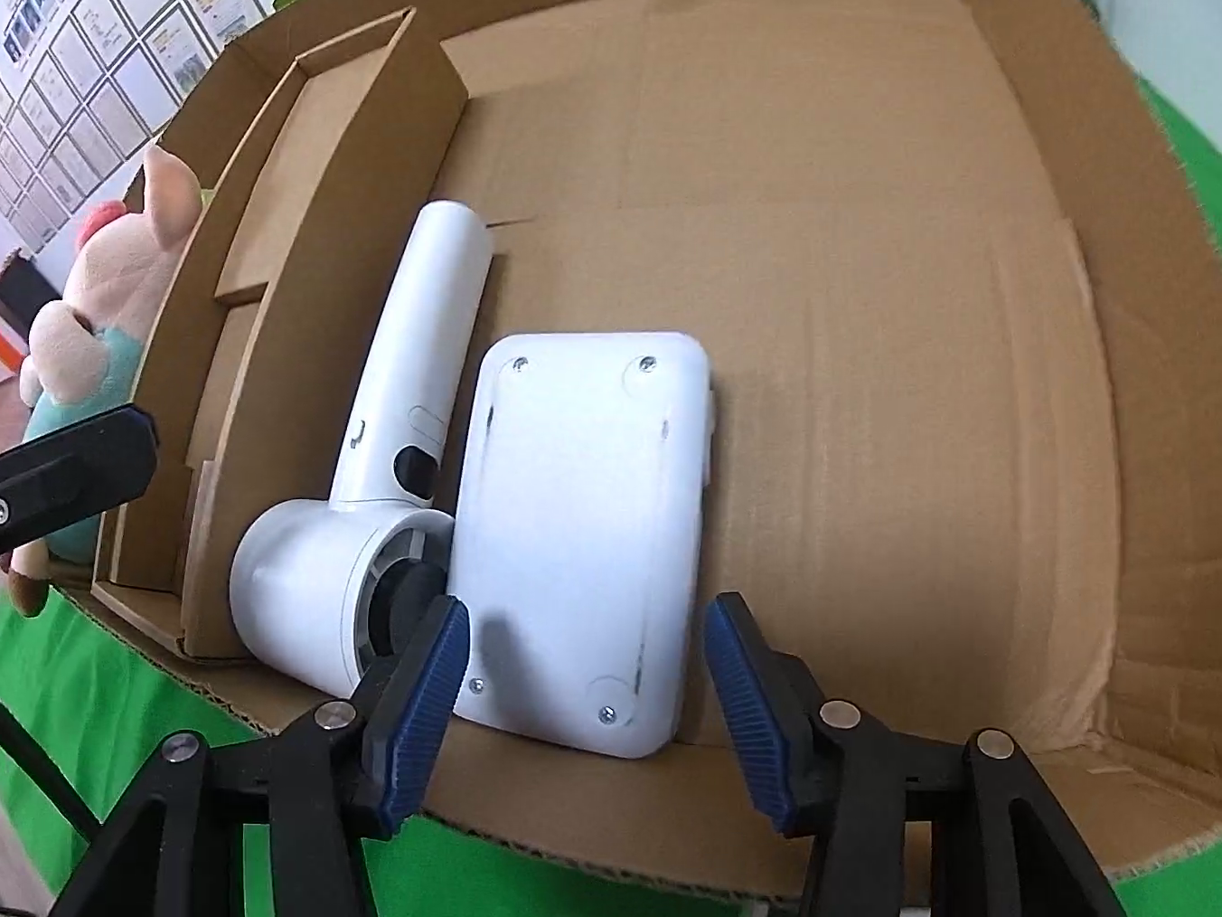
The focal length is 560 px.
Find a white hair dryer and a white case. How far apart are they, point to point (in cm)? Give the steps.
White hair dryer: at (320, 570), depth ≈ 12.2 cm
White case: at (586, 459), depth ≈ 12.8 cm
Difference across the image ≈ 6.9 cm
Depth difference = 12.8 - 12.2 = 0.6 cm
Total distance = √(difference across the image² + depth difference²) = √(6.9² + 0.6²) = 6.9 cm
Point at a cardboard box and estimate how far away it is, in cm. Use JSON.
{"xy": [807, 121], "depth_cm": 15.4}
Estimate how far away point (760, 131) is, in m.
0.16
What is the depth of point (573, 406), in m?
0.13
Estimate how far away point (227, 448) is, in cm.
13.3
